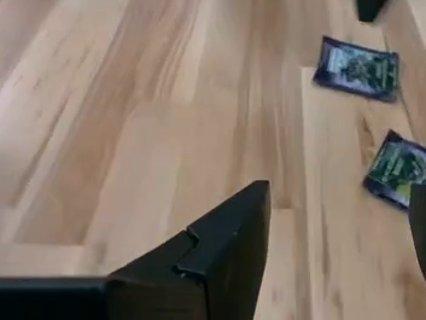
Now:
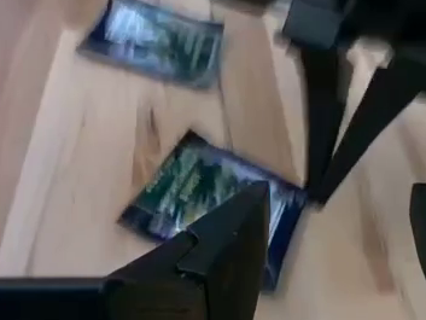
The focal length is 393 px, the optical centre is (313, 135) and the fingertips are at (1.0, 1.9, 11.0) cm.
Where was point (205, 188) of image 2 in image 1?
[408, 167]
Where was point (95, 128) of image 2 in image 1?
[334, 131]
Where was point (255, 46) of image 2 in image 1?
[421, 68]
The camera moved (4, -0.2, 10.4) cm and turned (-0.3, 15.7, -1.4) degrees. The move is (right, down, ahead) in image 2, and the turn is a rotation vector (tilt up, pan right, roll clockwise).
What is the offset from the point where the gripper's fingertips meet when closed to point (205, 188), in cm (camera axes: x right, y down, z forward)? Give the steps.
In image 1: (408, 167)
Lens distortion: small
With the camera's turn undone = (408, 167) rotated by (0.3, -15.7, 1.4) degrees = (298, 165)
Shift in x = 298 - 205 = 93 px
Pixels from centre = 298 - 313 = -15 px
Depth = (focal length * move right - pixels from centre * move ahead) / shift = (393 * 4 - (-15) * 10.4) / 93 = (1572 - (-156)) / 93 = 1728 / 93 = 18.6 cm
Right of the camera = (x - centre x) * depth / focal length = (205 - 313) * 18.6 / 393 = -5.1 cm
Down from the camera = (y - centre y) * depth / focal length = (188 - 135) * 18.6 / 393 = 2.5 cm
Offset = (right, down, depth) - fingertips = (-5.1, 2.5, 18.6) - (1.0, 1.9, 11.0) = (-6.1, 0.6, 7.6) cm
Between the fingers? no
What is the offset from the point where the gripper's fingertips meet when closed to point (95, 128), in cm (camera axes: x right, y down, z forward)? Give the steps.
In image 1: (334, 131)
Lens distortion: small
With the camera's turn undone = (334, 131) rotated by (0.3, -15.7, 1.4) degrees = (225, 128)
Shift in x = 225 - 95 = 130 px
Pixels from centre = 225 - 313 = -88 px
Depth = (focal length * move right - pixels from centre * move ahead) / shift = (393 * 4 - (-88) * 10.4) / 130 = (1572 - (-915.2)) / 130 = 2487.2 / 130 = 19.1 cm
Right of the camera = (x - centre x) * depth / focal length = (95 - 313) * 19.1 / 393 = -10.6 cm
Down from the camera = (y - centre y) * depth / focal length = (128 - 135) * 19.1 / 393 = -0.3 cm
Offset = (right, down, depth) - fingertips = (-10.6, -0.3, 19.1) - (1.0, 1.9, 11.0) = (-11.6, -2.2, 8.1) cm
Between the fingers? no
